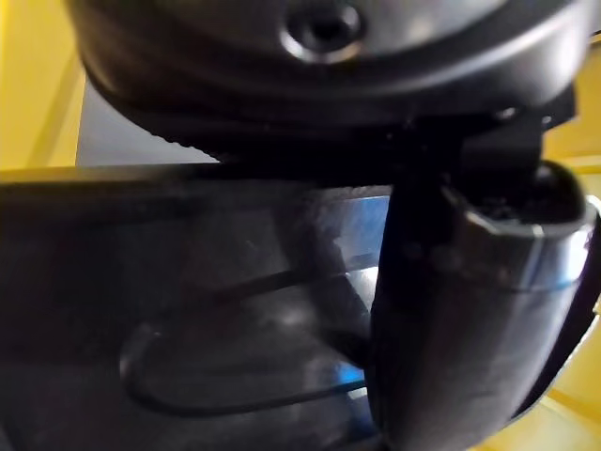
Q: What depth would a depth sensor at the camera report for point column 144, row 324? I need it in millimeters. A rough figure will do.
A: 75 mm
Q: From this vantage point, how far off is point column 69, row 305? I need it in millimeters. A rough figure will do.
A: 68 mm
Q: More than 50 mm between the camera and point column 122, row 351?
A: yep
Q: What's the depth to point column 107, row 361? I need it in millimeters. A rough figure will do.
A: 77 mm
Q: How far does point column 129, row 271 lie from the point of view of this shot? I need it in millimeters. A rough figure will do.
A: 68 mm
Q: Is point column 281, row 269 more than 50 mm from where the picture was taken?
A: yep
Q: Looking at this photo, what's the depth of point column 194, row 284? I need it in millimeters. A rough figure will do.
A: 73 mm
